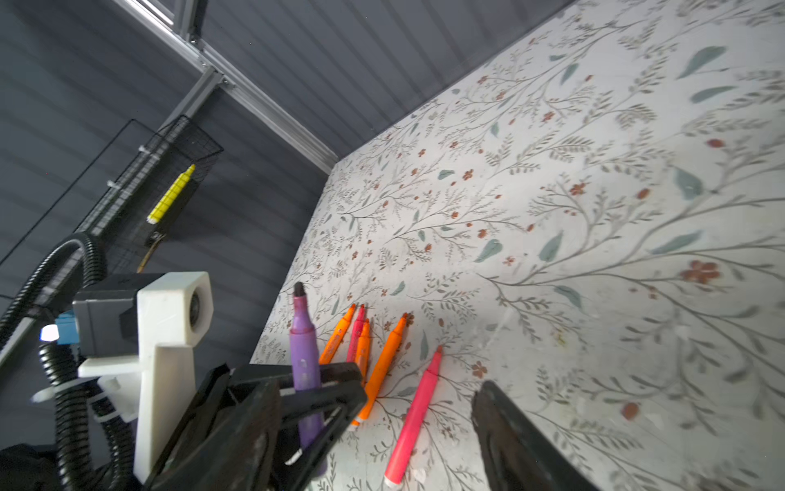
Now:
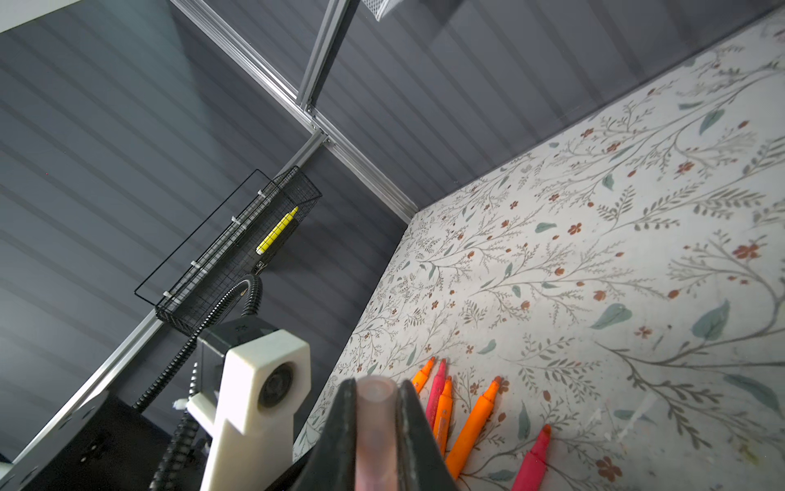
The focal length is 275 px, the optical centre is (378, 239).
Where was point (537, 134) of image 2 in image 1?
[443, 79]
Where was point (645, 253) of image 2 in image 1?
[515, 194]
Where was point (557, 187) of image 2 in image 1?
[456, 135]
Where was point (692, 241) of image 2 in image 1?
[546, 182]
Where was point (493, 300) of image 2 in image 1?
[403, 245]
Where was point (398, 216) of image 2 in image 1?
[317, 167]
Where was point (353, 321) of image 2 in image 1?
[280, 280]
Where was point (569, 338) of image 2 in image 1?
[459, 272]
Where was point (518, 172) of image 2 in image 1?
[426, 119]
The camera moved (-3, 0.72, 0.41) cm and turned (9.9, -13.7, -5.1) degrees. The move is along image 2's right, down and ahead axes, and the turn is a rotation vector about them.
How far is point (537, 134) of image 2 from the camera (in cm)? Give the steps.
In image 1: (443, 79)
Lens distortion: small, but non-square pixels can throw off triangulation
Depth: about 56.4 cm
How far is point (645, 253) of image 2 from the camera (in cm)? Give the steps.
In image 1: (515, 194)
Lens distortion: small
With the camera's turn undone = (515, 194) rotated by (-9.9, 13.7, 5.1) degrees = (610, 256)
Parallax in x = 610 - 645 = -35 px
Pixels from centre = 610 - 378 = 232 px
Depth = (focal length * move right - pixels from centre * move ahead) / parallax = (275 * (-3) - 232 * 0.41) / (-35) = (-825 - 95.12) / (-35) = -920.12 / (-35) = 26.3 cm
